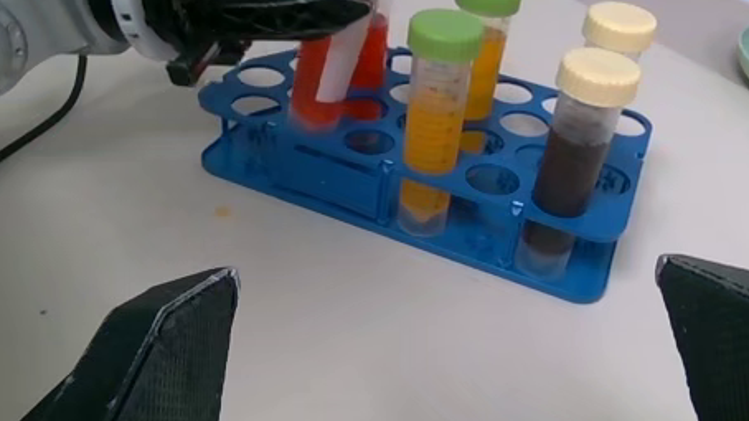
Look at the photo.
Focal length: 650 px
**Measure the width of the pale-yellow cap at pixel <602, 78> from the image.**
3.0 centimeters

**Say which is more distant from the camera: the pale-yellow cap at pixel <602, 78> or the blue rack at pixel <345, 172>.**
The blue rack

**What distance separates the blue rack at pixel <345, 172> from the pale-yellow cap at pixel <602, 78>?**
14.0 centimeters

